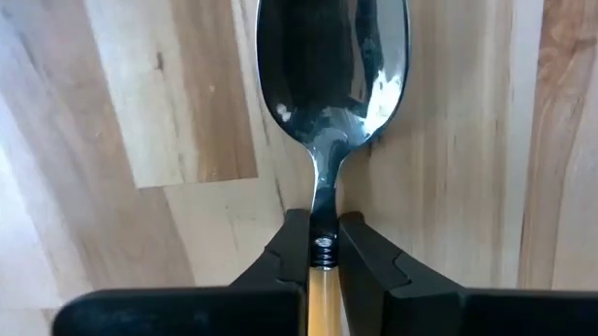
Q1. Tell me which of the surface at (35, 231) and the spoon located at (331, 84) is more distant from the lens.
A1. the surface at (35, 231)

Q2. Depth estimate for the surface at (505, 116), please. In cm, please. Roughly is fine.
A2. about 10 centimeters

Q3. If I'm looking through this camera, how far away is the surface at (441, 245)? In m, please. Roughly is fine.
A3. about 0.11 meters

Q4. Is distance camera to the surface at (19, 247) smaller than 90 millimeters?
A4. no

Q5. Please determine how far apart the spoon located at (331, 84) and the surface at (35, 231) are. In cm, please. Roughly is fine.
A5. about 12 centimeters

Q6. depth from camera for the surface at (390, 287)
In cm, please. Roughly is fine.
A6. about 6 centimeters

